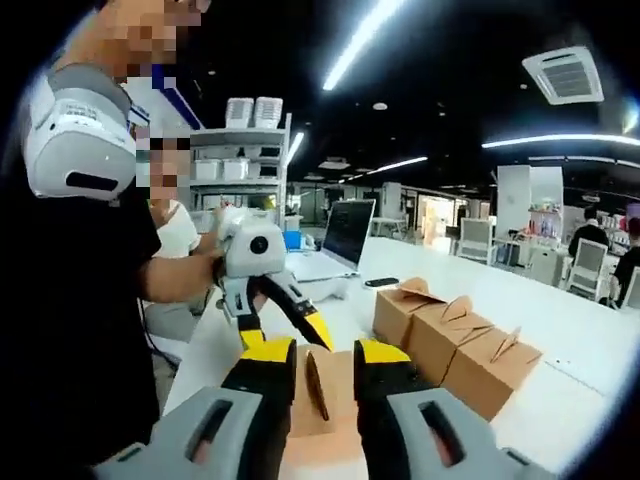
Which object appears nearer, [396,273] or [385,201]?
[396,273]

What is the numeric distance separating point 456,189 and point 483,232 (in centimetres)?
350.9

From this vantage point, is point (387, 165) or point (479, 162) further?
point (387, 165)

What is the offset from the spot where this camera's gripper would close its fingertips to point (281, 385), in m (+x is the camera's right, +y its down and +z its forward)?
(-0.027, -0.001, -0.063)

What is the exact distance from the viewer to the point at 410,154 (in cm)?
448.1

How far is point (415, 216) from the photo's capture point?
17.266 feet

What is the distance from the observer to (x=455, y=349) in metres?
0.192

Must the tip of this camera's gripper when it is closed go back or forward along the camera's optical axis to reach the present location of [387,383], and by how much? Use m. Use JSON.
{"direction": "back", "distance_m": 0.062}

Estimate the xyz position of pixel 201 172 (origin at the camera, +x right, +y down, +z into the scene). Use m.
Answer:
(-1.379, -0.774, 1.990)

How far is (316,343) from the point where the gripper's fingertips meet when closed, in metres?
0.089

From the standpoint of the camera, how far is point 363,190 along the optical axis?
18.408ft

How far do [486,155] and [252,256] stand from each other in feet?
16.942

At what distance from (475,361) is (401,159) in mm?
5421

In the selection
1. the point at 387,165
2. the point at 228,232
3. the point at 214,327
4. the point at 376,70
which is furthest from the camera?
the point at 387,165

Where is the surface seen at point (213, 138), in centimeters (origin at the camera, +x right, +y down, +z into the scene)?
(-128.3, -119.1, 198.7)

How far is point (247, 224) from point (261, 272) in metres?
0.063

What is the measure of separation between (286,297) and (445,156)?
5.260 m

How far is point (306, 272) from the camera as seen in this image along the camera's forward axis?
0.695 meters

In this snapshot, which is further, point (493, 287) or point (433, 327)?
point (493, 287)

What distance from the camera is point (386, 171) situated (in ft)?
17.610

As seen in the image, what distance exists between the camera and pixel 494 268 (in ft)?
2.616

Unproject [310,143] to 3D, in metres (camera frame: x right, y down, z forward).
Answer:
(-0.325, -2.291, 4.561)

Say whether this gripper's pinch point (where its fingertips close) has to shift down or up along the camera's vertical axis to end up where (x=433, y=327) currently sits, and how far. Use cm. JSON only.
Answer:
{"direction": "down", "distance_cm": 6.0}

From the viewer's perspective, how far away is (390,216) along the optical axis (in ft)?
17.868

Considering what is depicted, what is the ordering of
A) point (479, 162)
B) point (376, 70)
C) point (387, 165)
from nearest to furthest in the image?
point (376, 70), point (479, 162), point (387, 165)

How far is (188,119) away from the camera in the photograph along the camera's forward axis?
2338mm

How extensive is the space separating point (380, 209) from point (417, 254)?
4610 millimetres
